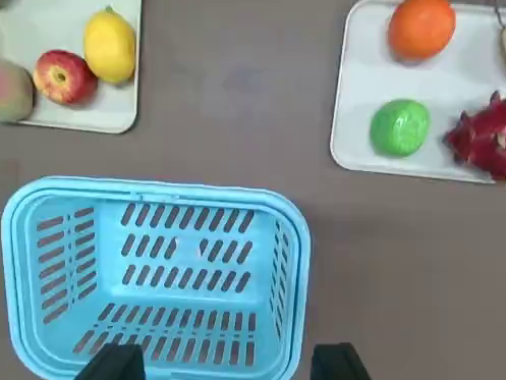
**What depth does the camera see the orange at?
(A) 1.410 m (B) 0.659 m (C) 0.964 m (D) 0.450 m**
(D) 0.450 m

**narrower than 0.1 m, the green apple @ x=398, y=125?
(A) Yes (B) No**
(A) Yes

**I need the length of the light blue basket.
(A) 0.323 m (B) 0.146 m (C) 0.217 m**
(A) 0.323 m

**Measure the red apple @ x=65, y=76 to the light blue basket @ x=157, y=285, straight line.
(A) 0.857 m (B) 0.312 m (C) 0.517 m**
(B) 0.312 m

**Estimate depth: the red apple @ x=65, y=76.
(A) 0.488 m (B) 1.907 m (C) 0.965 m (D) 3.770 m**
(A) 0.488 m

